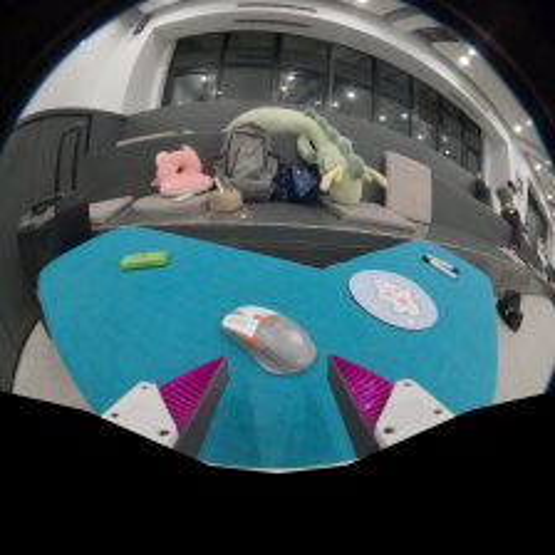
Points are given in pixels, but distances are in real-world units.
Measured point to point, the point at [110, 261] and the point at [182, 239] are 22 cm apart.
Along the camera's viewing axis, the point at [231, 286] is 38 cm out.
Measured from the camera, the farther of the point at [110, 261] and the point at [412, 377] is the point at [110, 261].
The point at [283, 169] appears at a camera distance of 106 cm.
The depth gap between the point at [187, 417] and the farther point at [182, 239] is 49 cm.
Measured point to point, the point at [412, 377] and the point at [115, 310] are 45 cm apart.
